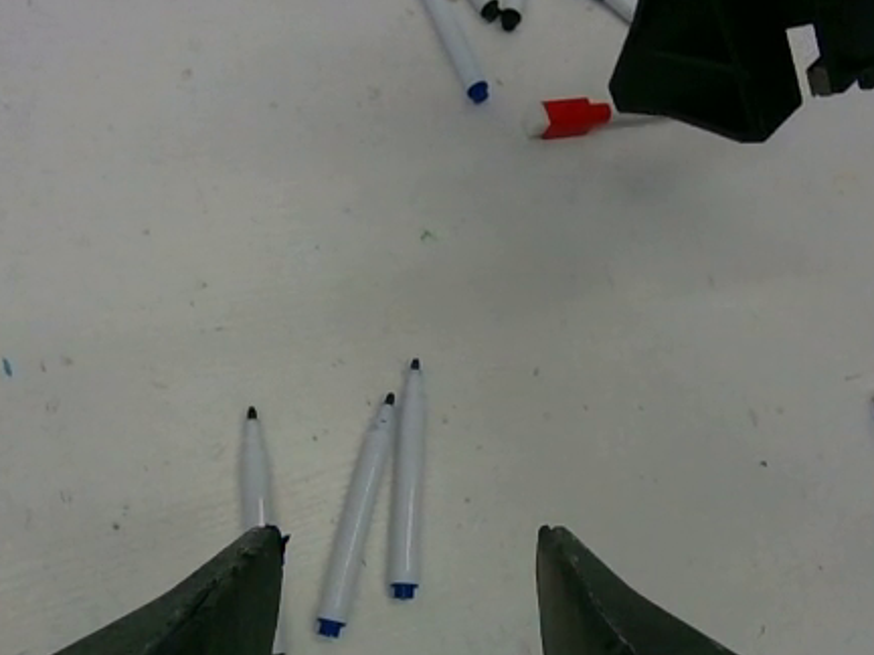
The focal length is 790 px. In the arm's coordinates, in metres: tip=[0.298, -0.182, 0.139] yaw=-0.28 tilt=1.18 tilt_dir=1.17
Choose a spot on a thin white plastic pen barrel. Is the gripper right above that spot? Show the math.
Thin white plastic pen barrel: at (255, 468)
Spot straight below the gripper: (335, 596)
Offset right in the picture ≈ -0.029 m
Offset up in the picture ≈ 0.042 m
Picture right, in the arm's axes = (cos(yaw), sin(yaw)) = (cos(-0.28), sin(-0.28)) = (0.961, -0.276)
Picture up, in the arm's axes = (-sin(yaw), cos(yaw)) = (0.276, 0.961)
Move = offset right × picture right + offset up × picture up = -0.029 × (0.961, -0.276) + 0.042 × (0.276, 0.961) = (-0.016, 0.048) m
Goal = tip + move = (0.298, -0.182) + (-0.016, 0.048) = (0.282, -0.134) m
Distance to move = √((-0.016)² + 0.048²) = 0.051 m
Lined up (within 0.02 m)? 0.051 ≥ 0.02, so no
